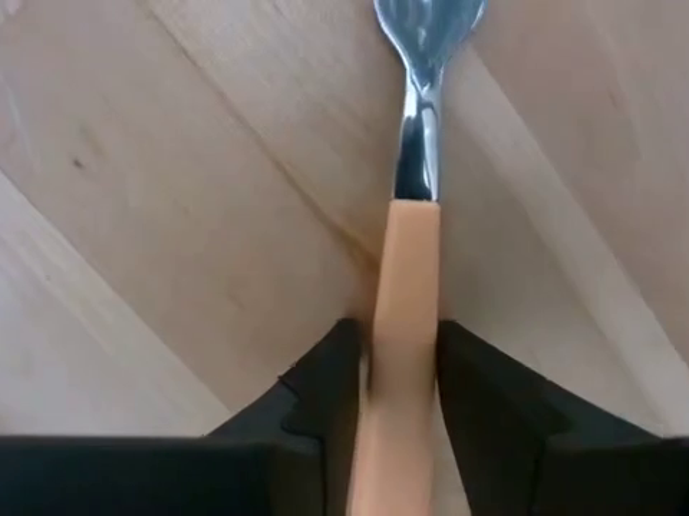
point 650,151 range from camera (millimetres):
86
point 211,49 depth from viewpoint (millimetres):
81
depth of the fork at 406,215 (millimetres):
92
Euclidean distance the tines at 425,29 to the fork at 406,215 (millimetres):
34
